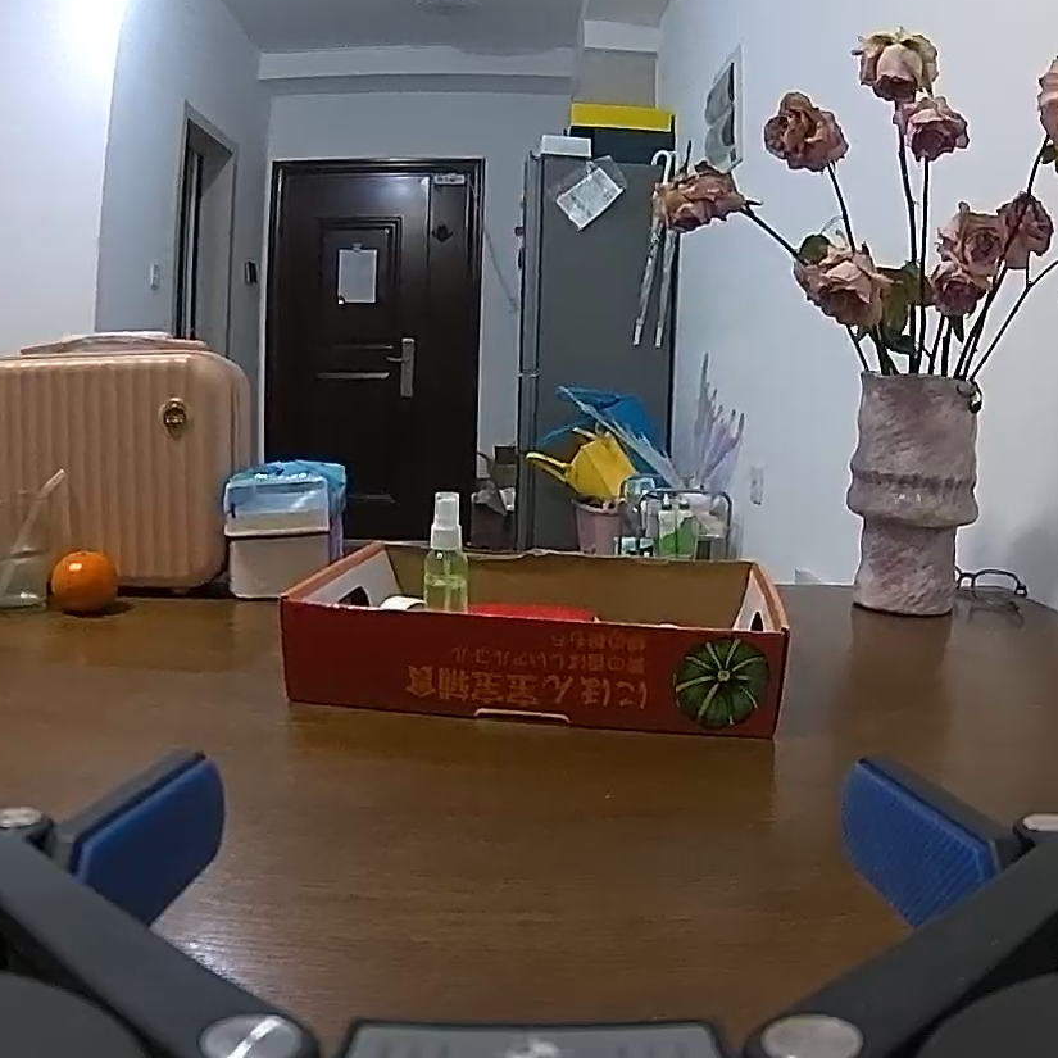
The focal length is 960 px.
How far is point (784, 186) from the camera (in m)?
2.042
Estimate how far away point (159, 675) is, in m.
0.660
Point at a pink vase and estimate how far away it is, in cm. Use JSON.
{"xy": [915, 459], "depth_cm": 87.0}
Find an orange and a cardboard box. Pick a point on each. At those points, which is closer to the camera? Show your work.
Orange: at (81, 581), depth ≈ 79.8 cm
Cardboard box: at (686, 650), depth ≈ 57.5 cm
Compare the depths: 57.5 < 79.8
Closer: cardboard box
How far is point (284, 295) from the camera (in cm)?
502.4
